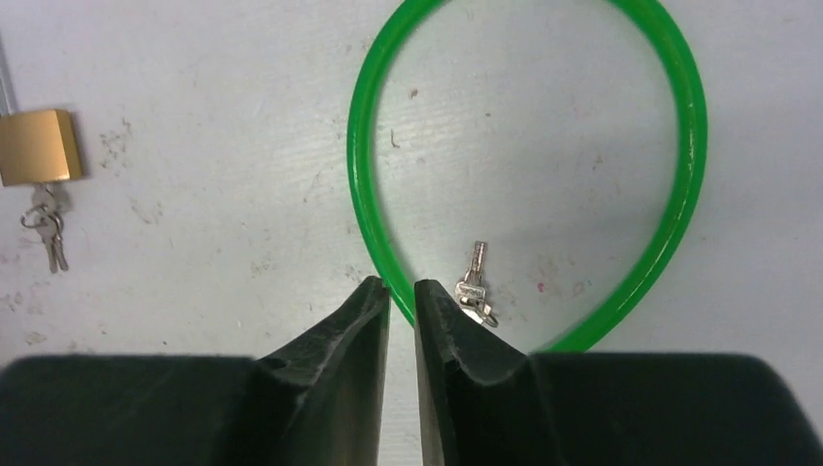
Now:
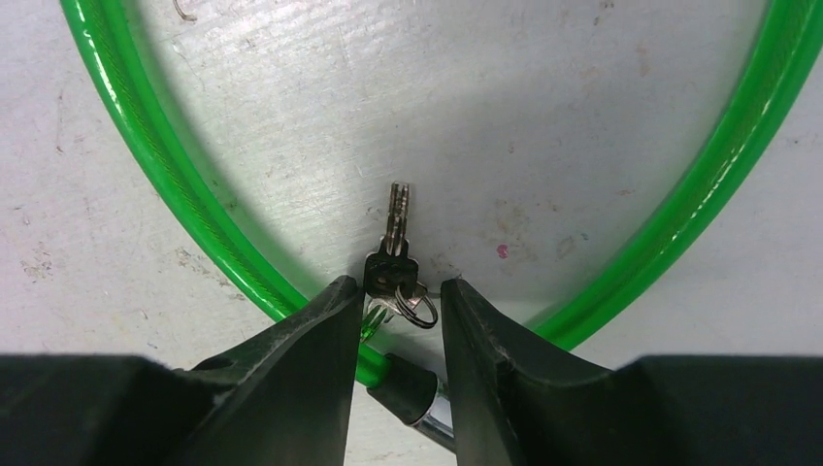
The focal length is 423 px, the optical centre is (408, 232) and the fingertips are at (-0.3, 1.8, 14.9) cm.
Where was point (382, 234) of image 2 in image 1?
[471, 269]
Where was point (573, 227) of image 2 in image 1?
[582, 276]
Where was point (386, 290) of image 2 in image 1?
[468, 306]
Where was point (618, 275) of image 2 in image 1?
[609, 307]
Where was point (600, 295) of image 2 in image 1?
[598, 319]
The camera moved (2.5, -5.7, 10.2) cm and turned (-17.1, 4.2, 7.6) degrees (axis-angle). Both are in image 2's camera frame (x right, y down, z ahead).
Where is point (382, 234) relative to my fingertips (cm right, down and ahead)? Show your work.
In image 1: (471, 269)
Lens distortion: small
Corrected for the turn = (471, 269) rotated by (17.1, -4.2, -7.6) degrees = (436, 135)
Disparity in y = 135 − 234 = -99 px
Pixels from centre = 135 − 232 = -97 px
Depth = (focal length × move down − pixels from centre × move ahead) / disparity = (423 × (-5.7) − (-97) × 10.2) / (-99) = (-2411.1 − (-989.4)) / (-99) = -1421.7 / (-99) = 14.4 cm
Right of the camera = (x − centre x) × depth / focal length = (382 − 408) × 14.4 / 423 = -0.9 cm
Down from the camera = (y − centre y) × depth / focal length = (234 − 232) × 14.4 / 423 = 0.1 cm
From the fingertips = (right, down, depth) − fingertips = (-0.9, 0.1, 14.4) − (-0.3, 1.8, 14.9) = (-0.6, -1.7, -0.5) cm
Between the fingers? maybe
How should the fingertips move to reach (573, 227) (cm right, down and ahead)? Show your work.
In image 1: (582, 276)
Lens distortion: small
Corrected for the turn = (582, 276) rotated by (17.1, -4.2, -7.6) degrees = (546, 128)
Disparity in y = 128 − 227 = -99 px
Pixels from centre = 128 − 232 = -104 px
Depth = (focal length × move down − pixels from centre × move ahead) / disparity = (423 × (-5.7) − (-104) × 10.2) / (-99) = (-2411.1 − (-1060.8)) / (-99) = -1350.3 / (-99) = 13.6 cm
Right of the camera = (x − centre x) × depth / focal length = (573 − 408) × 13.6 / 423 = 5.3 cm
Down from the camera = (y − centre y) × depth / focal length = (227 − 232) × 13.6 / 423 = -0.2 cm
From the fingertips = (right, down, depth) − fingertips = (5.3, -0.2, 13.6) − (-0.3, 1.8, 14.9) = (5.6, -2.0, -1.3) cm
Between the fingers? no
